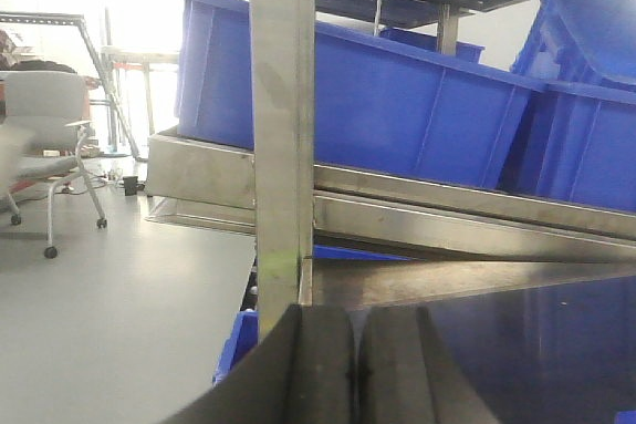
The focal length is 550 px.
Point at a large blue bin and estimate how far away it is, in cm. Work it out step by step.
Location: (625, 151)
Edges: (606, 206), (624, 91)
Size in the image = sqrt((624 - 606)^2 + (206 - 91)^2) = 116 px
Real size ≈ 14.2 cm
Distance = focal length * real size / size in the image = 550 * 14.2 / 116 = 67.3 cm
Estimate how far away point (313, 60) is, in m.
0.559
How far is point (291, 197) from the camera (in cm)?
57.9
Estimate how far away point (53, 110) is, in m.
2.547
